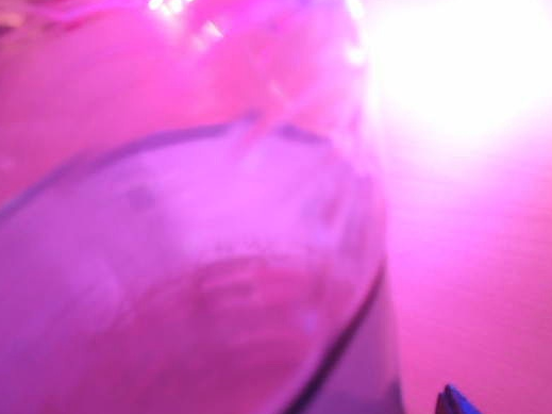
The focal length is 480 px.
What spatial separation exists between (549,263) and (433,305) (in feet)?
0.184

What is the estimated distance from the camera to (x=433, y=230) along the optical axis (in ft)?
0.793

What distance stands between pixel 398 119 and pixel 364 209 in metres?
0.102

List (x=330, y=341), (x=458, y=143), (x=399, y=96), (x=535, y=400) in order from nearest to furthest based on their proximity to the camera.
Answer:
(x=535, y=400) → (x=330, y=341) → (x=458, y=143) → (x=399, y=96)

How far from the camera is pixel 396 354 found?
0.622ft

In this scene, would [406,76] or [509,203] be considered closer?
[509,203]

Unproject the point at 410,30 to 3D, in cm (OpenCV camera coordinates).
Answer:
(13.1, -17.3, 47.1)

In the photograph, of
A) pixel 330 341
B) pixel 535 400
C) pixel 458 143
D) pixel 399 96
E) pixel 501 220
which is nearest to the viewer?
pixel 535 400

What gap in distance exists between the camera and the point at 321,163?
29.9cm

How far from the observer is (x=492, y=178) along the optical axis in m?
0.263

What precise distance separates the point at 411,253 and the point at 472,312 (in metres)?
0.044

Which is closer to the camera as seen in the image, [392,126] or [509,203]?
[509,203]

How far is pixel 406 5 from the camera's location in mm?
534

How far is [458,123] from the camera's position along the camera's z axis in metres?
0.316

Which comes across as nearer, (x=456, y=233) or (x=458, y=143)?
(x=456, y=233)

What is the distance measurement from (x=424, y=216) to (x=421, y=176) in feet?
0.124

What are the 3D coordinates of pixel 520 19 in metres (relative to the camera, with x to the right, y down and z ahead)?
(0.223, -0.170, 0.432)

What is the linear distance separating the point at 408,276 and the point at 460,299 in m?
0.026

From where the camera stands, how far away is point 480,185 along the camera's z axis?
0.261 meters

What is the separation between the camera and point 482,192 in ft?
0.841

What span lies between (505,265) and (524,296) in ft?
0.062

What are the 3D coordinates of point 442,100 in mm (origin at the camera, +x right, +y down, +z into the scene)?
(121, -77, 346)

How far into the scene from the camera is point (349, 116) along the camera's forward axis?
0.343 m
